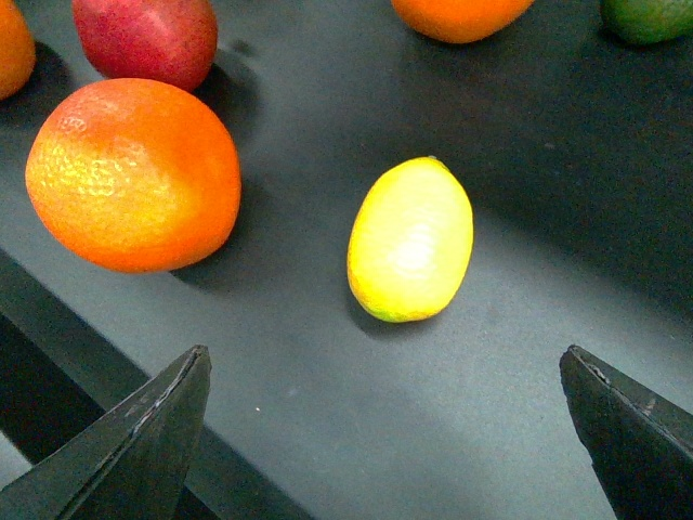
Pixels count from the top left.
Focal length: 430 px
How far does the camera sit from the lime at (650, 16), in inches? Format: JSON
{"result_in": 9}
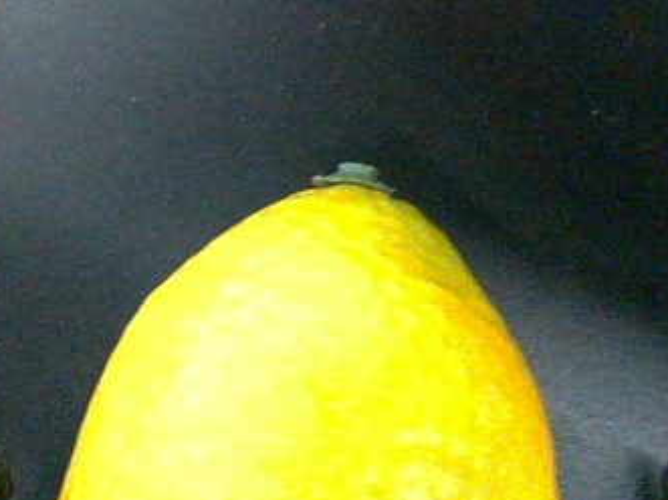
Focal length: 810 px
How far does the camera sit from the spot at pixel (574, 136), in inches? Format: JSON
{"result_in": 5}
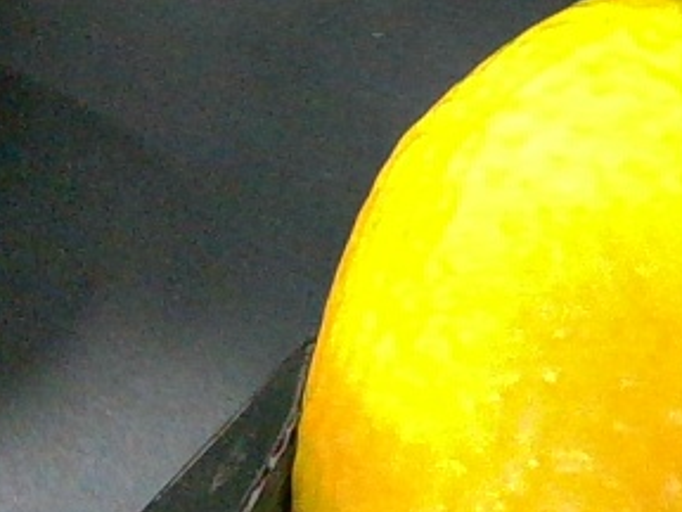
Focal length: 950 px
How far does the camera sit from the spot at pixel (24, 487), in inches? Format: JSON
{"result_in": 7}
